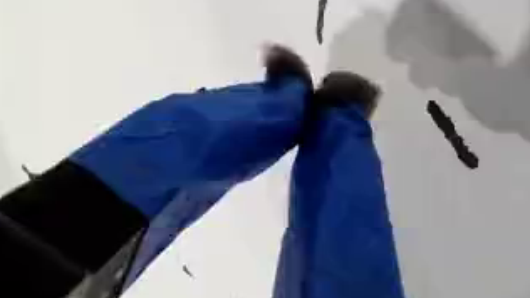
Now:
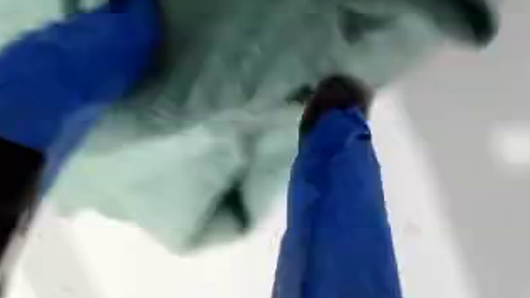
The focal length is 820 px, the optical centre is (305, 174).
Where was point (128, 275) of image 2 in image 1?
[1, 132]
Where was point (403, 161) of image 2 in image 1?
out of view
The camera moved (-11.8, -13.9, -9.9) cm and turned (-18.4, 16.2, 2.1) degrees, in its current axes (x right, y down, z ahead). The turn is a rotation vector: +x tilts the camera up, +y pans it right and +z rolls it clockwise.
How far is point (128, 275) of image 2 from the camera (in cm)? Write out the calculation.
Same point in image 1: (1, 132)
Lens distortion: small
Without the rotation = (1, 132) rotated by (18.4, -16.2, -2.1) degrees = (-351, -162)
Disparity in x = -351 − 128 = -479 px
Pixels from centre = -351 − 305 = -656 px
Depth = (focal length × move right − pixels from centre × move ahead) / disparity = (820 × (-11.8) − (-656) × (-9.9)) / (-479) = (-9676 − 6494.4) / (-479) = -16170.4 / (-479) = 33.8 cm
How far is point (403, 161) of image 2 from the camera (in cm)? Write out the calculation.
Same point in image 1: out of view, so can't triangulate
Estimated depth ≈ 24.6 cm
